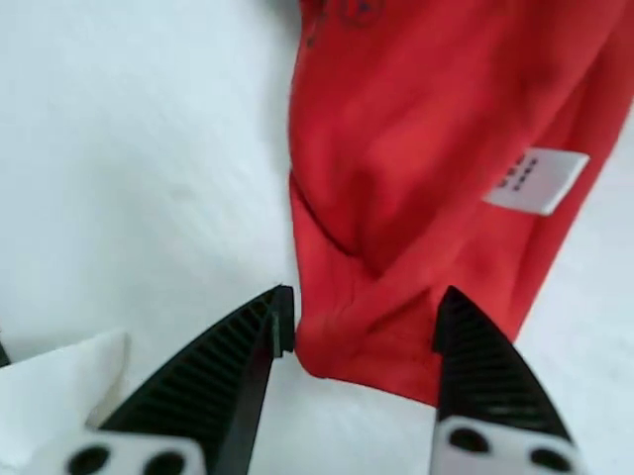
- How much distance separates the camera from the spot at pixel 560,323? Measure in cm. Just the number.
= 14.0
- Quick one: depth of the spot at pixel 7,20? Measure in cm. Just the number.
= 18.7
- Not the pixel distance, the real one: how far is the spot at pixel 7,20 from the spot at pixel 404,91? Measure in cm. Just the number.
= 17.3
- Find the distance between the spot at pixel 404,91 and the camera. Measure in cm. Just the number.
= 13.1
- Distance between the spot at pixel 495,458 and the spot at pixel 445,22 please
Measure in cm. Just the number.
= 10.8
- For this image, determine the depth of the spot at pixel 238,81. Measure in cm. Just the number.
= 15.9
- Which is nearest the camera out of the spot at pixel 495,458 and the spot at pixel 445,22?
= spot at pixel 495,458
